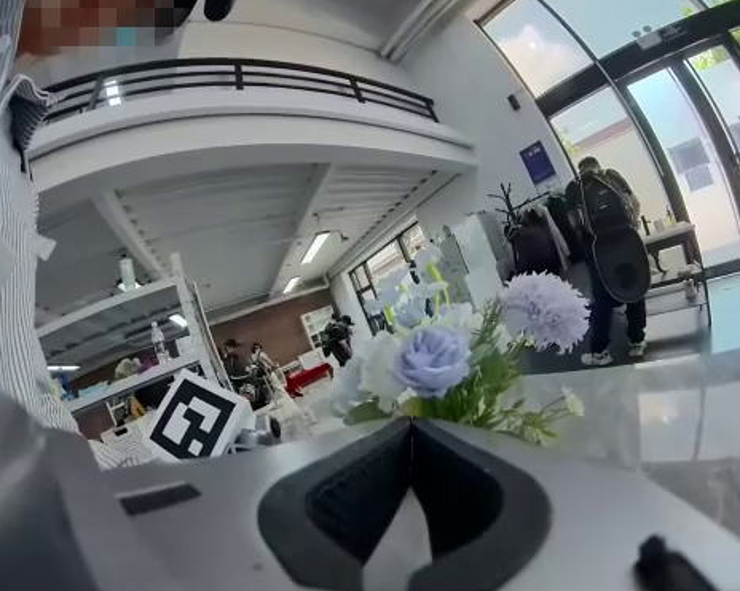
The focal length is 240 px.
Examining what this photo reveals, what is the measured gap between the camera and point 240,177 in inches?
85.73

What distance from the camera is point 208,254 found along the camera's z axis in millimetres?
3320

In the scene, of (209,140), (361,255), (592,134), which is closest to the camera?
(209,140)

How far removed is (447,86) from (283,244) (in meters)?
3.632

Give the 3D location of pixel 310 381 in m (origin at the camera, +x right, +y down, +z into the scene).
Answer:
(-0.958, 1.338, 3.672)

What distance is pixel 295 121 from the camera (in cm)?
172.4

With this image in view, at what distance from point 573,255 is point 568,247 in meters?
0.110

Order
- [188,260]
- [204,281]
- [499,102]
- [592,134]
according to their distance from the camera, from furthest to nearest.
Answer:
1. [204,281]
2. [188,260]
3. [499,102]
4. [592,134]

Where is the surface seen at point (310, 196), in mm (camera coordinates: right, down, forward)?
(-712, -1141, 2708)

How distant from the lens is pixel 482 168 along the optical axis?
281.8 cm

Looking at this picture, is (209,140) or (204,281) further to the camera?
(204,281)

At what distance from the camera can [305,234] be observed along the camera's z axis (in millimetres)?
3733

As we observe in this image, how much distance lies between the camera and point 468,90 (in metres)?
2.594

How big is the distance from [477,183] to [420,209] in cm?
117.9

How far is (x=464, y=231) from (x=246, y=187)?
2601 millimetres

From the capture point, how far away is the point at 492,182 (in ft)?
9.053

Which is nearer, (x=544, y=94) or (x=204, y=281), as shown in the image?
(x=544, y=94)

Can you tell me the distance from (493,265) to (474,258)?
287 mm

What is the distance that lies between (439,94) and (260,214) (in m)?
3.127

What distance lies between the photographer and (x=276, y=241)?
3655 mm

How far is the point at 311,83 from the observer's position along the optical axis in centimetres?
220.4

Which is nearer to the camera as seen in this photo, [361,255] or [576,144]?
[576,144]

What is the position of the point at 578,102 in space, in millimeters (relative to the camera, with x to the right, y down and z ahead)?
(2358, -2361, 1755)
